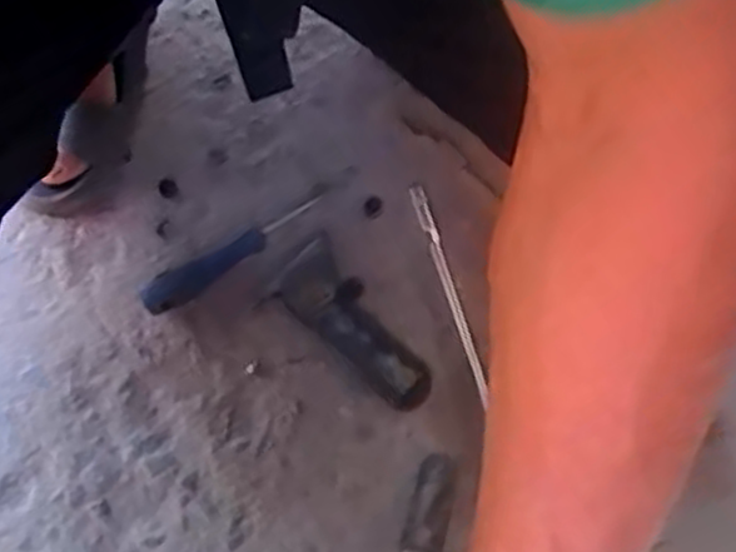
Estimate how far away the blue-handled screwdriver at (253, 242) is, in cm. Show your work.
Edges: (140, 295), (353, 174)
Actual size across the view ≈ 19.1 cm
Size in pixels = √((353 - 140)² + (295 - 174)²) = 245 px
Focal length ≈ 920 px
Depth = focal length · actual size / size in pixels = 920 · 19.1 / 245 = 71.7 cm
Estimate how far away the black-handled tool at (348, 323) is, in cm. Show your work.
Edges: (291, 259), (428, 391)
Actual size across the view ≈ 14.2 cm
Size in pixels = √((428 - 291)² + (391 - 259)²) = 190 px
Depth = focal length · actual size / size in pixels = 920 · 14.2 / 190 = 68.8 cm
